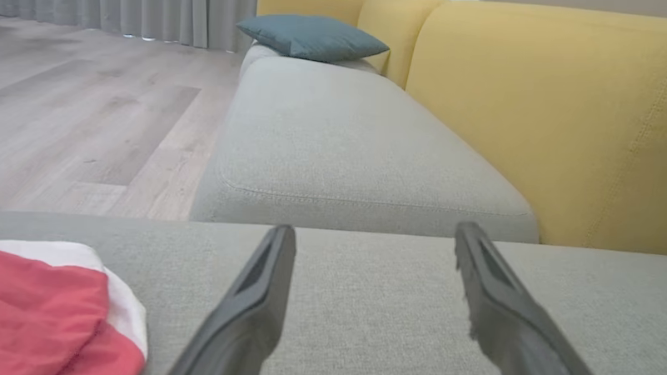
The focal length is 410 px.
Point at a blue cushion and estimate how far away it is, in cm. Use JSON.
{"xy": [311, 37], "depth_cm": 156.9}
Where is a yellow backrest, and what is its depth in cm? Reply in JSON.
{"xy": [618, 108], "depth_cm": 61.8}
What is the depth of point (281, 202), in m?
0.57
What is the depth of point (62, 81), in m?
1.85
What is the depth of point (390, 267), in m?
0.38
